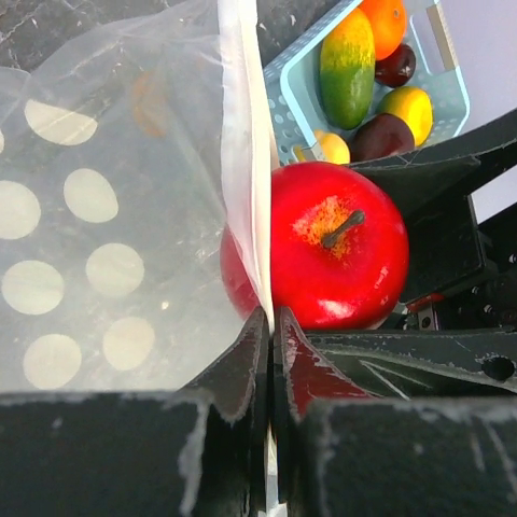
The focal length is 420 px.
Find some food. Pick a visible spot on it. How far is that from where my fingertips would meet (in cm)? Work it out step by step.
Where the fingertips would meet: pixel (271, 312), depth ≈ 14.9 cm
Food: pixel (347, 58), depth ≈ 42.8 cm
Forward = object depth - fingertip depth = 42.8 - 14.9 = 27.9 cm
Right of the fingertips ≈ 7.3 cm
Down from the fingertips ≈ -22.3 cm
Straight-line distance = sqrt(forward^2 + right^2 + down^2) = sqrt(27.9^2 + 7.3^2 + (-22.3)^2) = 36.5 cm
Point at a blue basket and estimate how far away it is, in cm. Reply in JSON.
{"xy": [289, 101], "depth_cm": 33.1}
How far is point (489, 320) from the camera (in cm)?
17.5
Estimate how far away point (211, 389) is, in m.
0.079
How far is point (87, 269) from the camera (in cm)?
31.3
